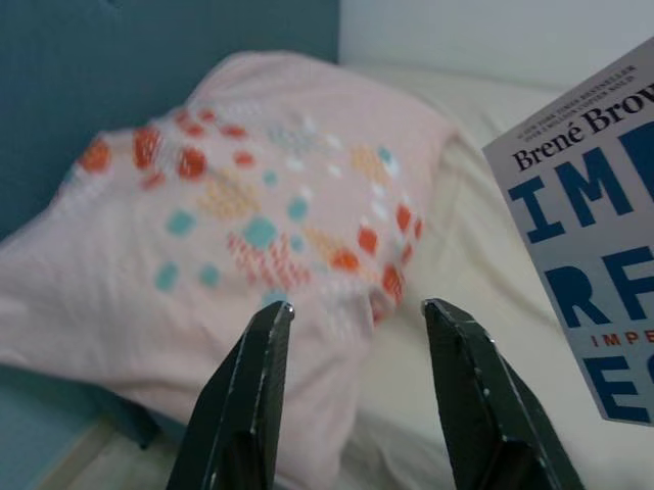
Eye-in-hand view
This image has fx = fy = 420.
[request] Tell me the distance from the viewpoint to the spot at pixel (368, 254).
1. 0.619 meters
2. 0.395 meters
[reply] 2.
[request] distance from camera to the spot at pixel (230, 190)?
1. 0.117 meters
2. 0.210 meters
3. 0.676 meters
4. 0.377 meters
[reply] 4.
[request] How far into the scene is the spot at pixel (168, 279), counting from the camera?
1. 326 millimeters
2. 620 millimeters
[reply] 1.
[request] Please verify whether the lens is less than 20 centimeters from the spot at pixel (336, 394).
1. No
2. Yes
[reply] 1.
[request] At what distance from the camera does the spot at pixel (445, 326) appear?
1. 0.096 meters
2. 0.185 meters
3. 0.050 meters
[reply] 1.
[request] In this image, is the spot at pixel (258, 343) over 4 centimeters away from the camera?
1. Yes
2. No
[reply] 1.
